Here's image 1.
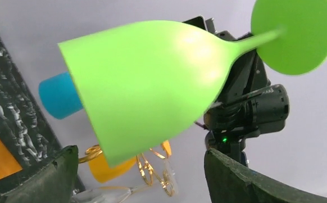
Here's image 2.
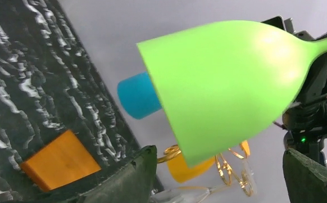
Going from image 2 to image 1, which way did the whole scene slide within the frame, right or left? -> left
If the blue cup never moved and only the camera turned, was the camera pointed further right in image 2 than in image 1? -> no
